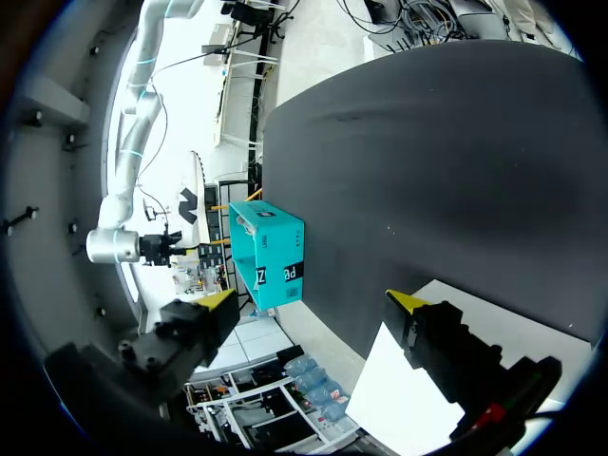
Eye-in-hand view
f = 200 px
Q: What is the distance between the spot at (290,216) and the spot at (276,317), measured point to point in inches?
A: I get 124.0 in.
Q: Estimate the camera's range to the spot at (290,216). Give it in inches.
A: Somewhere near 25.7 in.
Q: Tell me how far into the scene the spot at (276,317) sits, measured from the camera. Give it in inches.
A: Somewhere near 128.0 in.
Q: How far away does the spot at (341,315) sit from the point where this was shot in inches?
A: I'd say 19.5 in.
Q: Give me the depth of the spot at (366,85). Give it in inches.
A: That's 13.1 in.
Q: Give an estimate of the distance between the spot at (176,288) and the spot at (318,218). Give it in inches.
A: I get 147.9 in.
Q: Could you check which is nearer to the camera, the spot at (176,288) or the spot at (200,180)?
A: The spot at (200,180) is closer.
